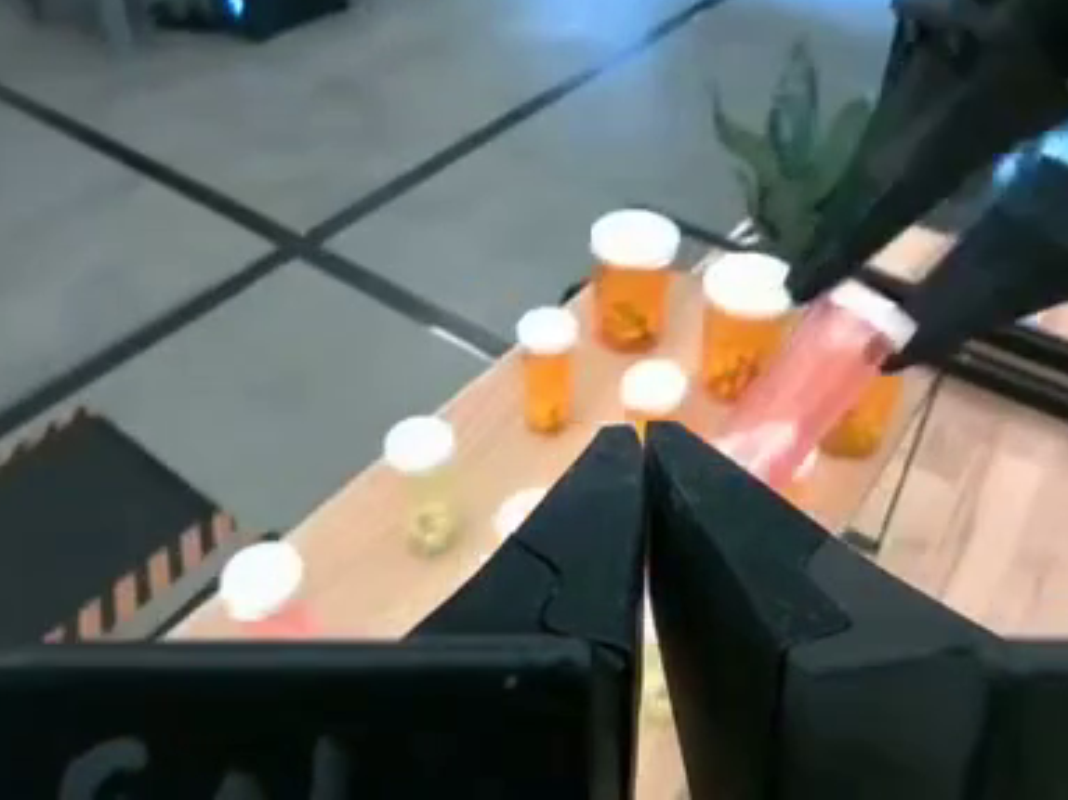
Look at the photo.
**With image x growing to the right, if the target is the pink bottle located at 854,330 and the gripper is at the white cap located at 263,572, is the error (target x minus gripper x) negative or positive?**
positive

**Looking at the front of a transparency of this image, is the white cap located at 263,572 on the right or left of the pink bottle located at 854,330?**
left

